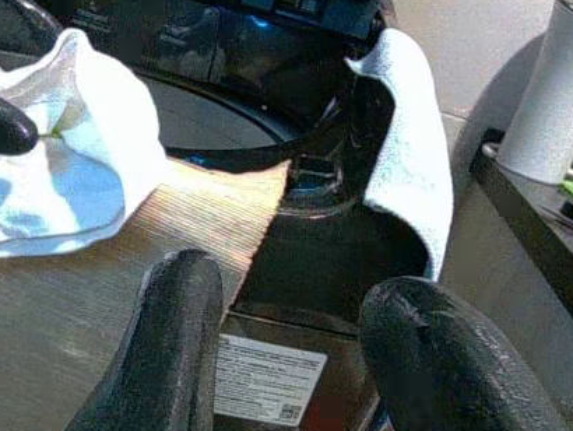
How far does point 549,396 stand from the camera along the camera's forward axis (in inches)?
2.67

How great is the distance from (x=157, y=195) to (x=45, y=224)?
0.149ft

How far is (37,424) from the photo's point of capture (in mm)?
272

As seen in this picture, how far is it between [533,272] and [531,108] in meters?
0.278

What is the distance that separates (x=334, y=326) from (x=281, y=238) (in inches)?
2.02

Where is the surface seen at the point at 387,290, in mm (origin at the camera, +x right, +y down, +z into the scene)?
(16, 12, 93)

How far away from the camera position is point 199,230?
233 mm

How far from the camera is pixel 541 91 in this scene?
782 mm

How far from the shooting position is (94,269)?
23.8 cm

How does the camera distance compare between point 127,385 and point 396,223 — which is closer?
point 127,385

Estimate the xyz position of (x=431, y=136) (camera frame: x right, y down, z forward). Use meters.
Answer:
(0.064, -0.035, 0.261)

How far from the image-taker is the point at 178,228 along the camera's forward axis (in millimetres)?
233

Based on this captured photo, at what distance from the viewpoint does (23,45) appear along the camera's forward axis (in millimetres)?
254

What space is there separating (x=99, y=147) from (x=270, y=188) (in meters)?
0.071

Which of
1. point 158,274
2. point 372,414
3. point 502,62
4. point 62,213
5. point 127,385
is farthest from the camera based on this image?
point 502,62

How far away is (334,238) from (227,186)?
5.2cm

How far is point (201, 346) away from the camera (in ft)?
0.244

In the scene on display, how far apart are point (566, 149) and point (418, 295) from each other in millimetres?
753

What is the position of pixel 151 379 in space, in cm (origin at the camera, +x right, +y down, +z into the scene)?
(-1.6, 1.9, 6.4)

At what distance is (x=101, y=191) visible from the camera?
0.219 meters

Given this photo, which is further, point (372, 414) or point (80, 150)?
point (372, 414)

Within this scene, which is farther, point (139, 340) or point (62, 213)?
point (62, 213)

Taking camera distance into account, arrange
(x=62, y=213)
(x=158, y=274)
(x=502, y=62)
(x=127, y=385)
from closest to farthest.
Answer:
1. (x=127, y=385)
2. (x=158, y=274)
3. (x=62, y=213)
4. (x=502, y=62)
